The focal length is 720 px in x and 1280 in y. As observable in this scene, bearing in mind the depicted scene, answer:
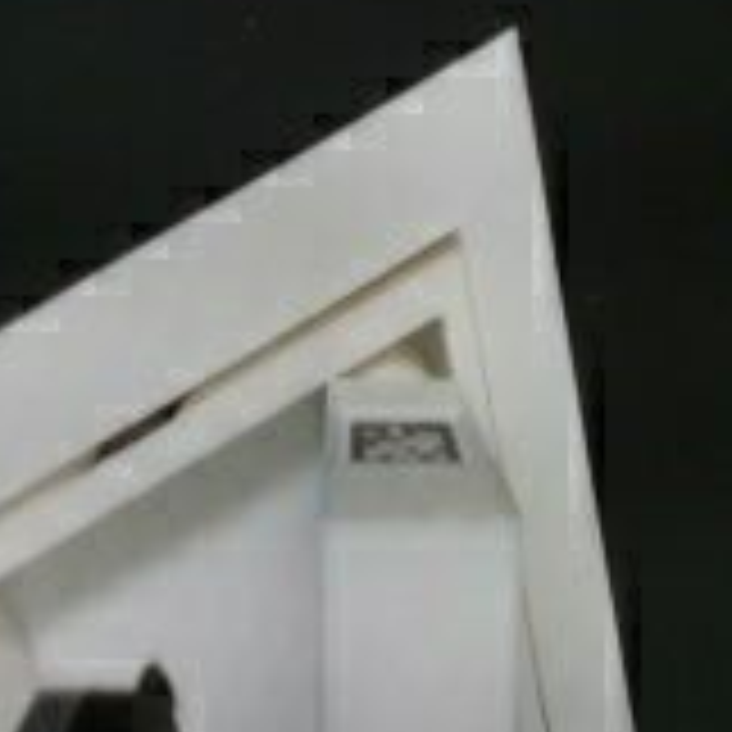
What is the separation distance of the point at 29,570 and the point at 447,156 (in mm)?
124

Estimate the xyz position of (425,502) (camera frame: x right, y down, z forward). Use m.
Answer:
(0.009, 0.012, 0.108)

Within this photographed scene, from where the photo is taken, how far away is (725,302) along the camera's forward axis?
19.4 cm

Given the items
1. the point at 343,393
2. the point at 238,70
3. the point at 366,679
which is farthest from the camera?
the point at 238,70

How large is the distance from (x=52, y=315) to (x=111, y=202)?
0.105 ft

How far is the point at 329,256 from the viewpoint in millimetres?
160

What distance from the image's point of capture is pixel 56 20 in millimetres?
182

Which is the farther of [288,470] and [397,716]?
[288,470]

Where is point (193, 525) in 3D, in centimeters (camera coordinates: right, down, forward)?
(-4.5, 2.4, 19.5)

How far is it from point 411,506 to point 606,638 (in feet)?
0.281

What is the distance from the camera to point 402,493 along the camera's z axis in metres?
0.112

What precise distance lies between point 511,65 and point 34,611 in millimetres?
144

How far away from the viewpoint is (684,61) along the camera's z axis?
0.187 m

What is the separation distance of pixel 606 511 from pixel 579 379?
2.3 cm

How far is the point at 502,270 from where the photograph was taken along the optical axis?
0.161 metres

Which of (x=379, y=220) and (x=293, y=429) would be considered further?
(x=293, y=429)

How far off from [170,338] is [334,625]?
7.5cm

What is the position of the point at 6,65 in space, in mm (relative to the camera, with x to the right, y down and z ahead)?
(-87, -41, 183)

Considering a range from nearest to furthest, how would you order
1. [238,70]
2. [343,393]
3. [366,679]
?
[366,679] < [343,393] < [238,70]

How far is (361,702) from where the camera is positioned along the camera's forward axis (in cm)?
10.2

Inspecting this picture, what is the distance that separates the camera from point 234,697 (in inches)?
7.87

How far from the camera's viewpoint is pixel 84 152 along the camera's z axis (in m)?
0.186

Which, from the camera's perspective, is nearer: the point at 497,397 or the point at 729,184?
the point at 497,397
